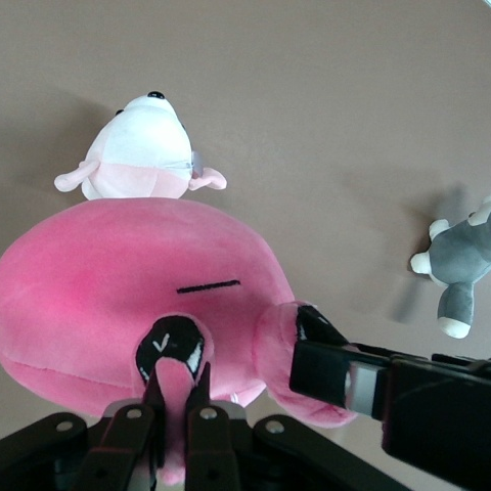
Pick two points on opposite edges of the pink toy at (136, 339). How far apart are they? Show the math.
True size ~ 13.8 cm
Edges: (19, 381), (288, 286)
Size in the image = sqrt((288 - 19)**2 + (381 - 286)**2) = 285 px
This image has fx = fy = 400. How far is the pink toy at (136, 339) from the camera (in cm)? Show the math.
Distance from the camera = focal length * true size / size in the image = 400 * 13.8 / 285 = 19.4 cm
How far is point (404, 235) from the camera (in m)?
0.725
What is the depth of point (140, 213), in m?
0.206
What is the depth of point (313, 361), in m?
0.168
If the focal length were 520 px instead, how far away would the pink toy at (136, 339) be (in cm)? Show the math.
Distance from the camera = focal length * true size / size in the image = 520 * 13.8 / 285 = 25.2 cm
